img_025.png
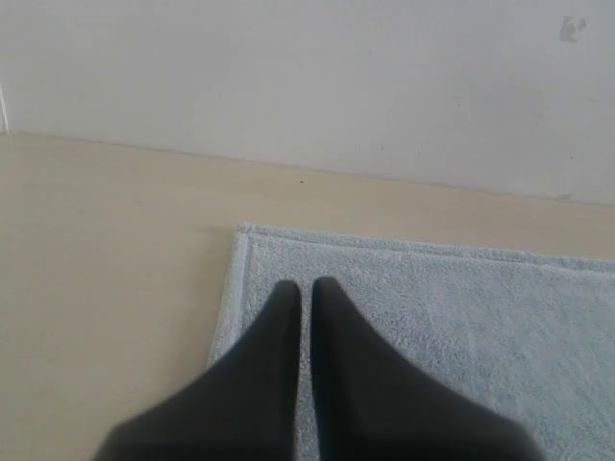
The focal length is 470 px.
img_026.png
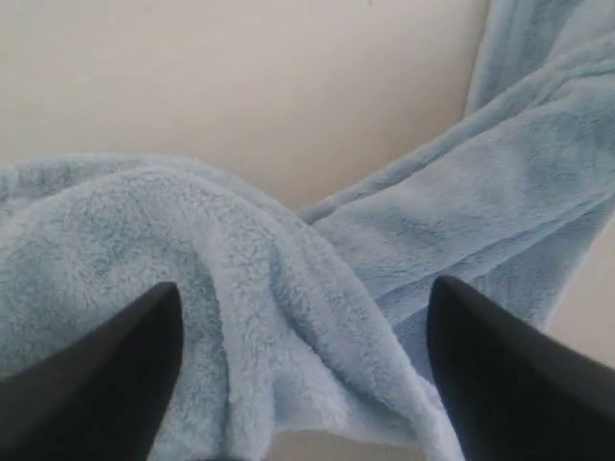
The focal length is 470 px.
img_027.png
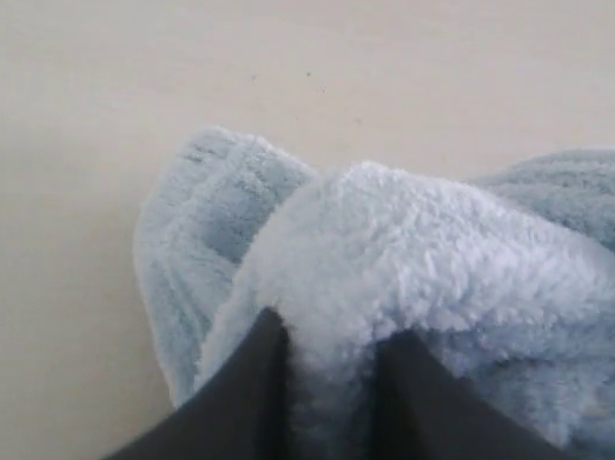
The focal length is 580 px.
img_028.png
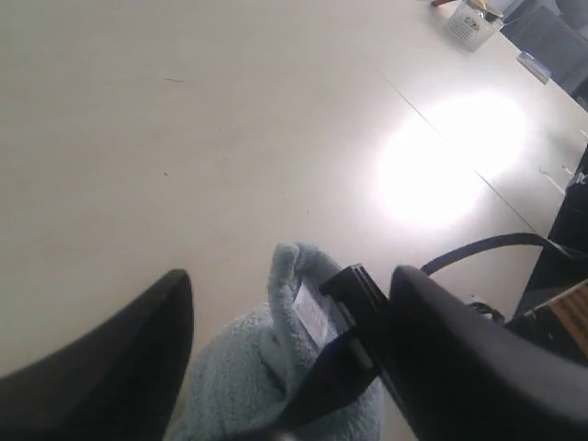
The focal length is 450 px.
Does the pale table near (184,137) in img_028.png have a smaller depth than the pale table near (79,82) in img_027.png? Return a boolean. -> False
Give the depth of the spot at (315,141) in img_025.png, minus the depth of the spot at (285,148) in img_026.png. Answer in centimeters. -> 41.8
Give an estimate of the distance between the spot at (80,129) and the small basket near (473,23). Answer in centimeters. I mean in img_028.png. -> 149.0
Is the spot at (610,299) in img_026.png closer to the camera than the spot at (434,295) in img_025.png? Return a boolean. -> True
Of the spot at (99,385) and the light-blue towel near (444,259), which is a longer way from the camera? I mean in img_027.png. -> spot at (99,385)
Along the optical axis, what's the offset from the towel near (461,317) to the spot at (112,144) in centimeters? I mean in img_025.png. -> 26.0
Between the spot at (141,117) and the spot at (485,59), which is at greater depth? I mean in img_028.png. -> spot at (485,59)
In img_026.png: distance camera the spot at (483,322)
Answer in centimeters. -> 9.3
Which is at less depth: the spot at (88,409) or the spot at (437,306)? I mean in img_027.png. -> spot at (437,306)
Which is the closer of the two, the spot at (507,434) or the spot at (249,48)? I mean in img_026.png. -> spot at (507,434)
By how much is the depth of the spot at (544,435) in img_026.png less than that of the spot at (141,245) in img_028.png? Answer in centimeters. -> 28.9
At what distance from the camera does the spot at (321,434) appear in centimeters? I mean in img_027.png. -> 10.2
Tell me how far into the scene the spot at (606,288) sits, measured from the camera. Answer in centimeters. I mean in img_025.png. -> 50.4
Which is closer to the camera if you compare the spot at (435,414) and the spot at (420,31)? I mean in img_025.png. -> spot at (435,414)
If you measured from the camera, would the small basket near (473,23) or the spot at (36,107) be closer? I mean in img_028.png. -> spot at (36,107)
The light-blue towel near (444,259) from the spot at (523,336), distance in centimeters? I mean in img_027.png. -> 2.8
